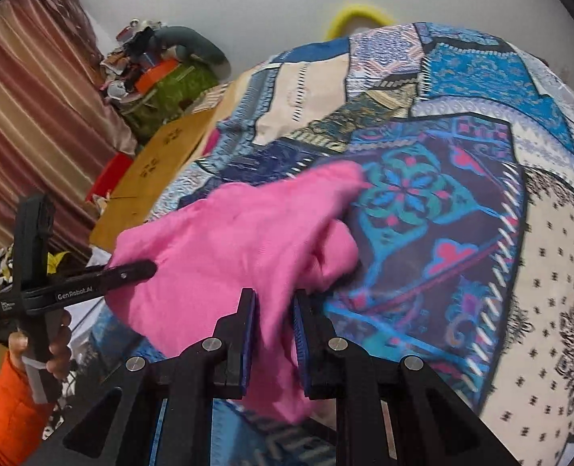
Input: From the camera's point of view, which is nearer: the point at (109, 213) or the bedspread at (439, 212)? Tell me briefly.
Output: The bedspread at (439, 212).
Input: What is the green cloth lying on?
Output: The cloth is pink, and it's on a patterned bed cover.
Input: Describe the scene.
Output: Black gripper jaws reach toward a crumpled pink cloth on a bed with a colourful patchwork-style cover. At the left, a hand holds another black gripper that touches the cloth. Behind it are a brownish-red curtain and a pile of assorted items.
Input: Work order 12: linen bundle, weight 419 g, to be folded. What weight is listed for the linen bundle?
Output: The linen bundle is listed at 419 g.
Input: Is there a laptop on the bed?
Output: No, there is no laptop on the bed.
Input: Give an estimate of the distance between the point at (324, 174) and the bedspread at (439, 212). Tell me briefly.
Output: It comes to 10.1 centimeters.
